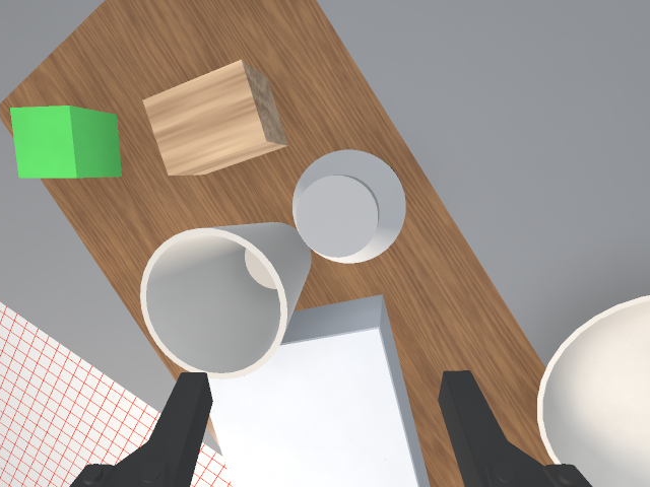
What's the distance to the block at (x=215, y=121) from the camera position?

22.2 centimeters

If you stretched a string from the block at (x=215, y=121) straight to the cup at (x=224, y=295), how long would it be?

10.2 centimeters

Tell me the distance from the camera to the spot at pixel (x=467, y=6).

23.3 centimeters

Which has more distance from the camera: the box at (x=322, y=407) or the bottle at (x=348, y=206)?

the box

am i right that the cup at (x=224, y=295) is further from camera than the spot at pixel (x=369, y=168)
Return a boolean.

true

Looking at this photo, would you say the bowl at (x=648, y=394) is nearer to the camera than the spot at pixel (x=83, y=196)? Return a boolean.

true

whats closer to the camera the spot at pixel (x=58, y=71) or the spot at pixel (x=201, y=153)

the spot at pixel (x=201, y=153)

